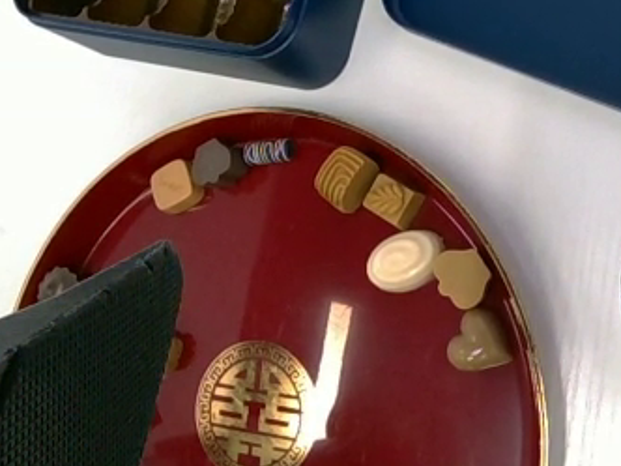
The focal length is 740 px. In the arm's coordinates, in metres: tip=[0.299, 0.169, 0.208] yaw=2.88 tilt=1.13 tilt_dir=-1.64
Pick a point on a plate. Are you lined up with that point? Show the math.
Plate: at (412, 450)
Going straight down, the gripper lands at: (565, 308)
Offset right in the image ≈ -0.071 m
Offset up in the image ≈ -0.064 m
Image right, in the arm's axes = (cos(yaw), sin(yaw)) = (cos(2.88), sin(2.88)) = (-0.966, 0.259)
Image up, in the arm's axes = (-sin(yaw), cos(yaw)) = (-0.259, -0.966)
Move = offset right · image right + offset up · image up = -0.071 · (-0.966, 0.259) + (-0.064) · (-0.259, -0.966) = (0.085, 0.043) m
Target = tip + move = (0.299, 0.169) + (0.085, 0.043) = (0.384, 0.212) m
Distance to move = √(0.085² + 0.043²) = 0.095 m
Lined up (within 0.02 m)? 0.095 ≥ 0.02, so no
